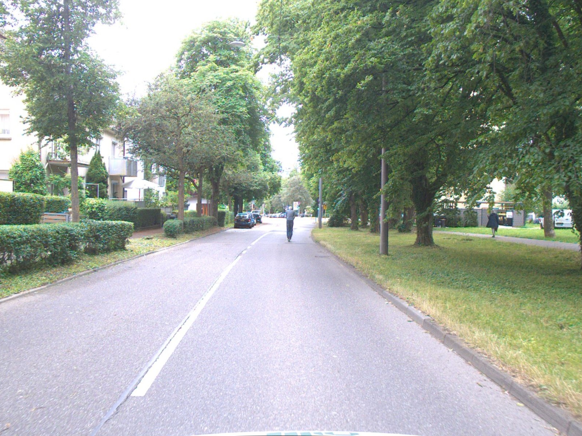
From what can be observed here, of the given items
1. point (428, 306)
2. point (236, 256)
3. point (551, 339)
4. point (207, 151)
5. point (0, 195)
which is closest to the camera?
point (551, 339)

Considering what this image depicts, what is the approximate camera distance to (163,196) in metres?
55.0

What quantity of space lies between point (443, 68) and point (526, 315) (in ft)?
18.6

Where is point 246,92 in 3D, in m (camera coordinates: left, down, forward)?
(4.00, -10.82, 52.76)

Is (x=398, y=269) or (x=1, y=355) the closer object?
(x=1, y=355)

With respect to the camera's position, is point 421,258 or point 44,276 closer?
point 44,276

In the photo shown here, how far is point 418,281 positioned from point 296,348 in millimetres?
5828

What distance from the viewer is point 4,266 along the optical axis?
36.7ft

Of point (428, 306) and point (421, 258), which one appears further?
point (421, 258)

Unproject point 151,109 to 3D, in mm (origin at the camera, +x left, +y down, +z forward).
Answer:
(7321, -5436, 30676)

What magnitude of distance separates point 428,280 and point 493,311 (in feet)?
14.3

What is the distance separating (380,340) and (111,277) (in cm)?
821

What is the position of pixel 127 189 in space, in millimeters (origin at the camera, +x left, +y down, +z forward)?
(15070, -2517, 54013)

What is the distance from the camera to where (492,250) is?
2492cm

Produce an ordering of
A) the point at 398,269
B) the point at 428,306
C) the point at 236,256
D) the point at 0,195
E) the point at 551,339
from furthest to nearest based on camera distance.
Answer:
the point at 236,256 > the point at 0,195 > the point at 398,269 > the point at 428,306 > the point at 551,339

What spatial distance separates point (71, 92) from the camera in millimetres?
15287

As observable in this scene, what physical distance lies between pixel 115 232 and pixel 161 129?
14629 millimetres

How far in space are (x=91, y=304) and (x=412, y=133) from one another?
14010 mm

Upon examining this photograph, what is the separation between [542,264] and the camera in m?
17.7

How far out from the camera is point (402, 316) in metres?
8.92

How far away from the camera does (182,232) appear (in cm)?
3370

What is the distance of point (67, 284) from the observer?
39.3 feet

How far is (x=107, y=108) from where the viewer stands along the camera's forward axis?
52.1 ft
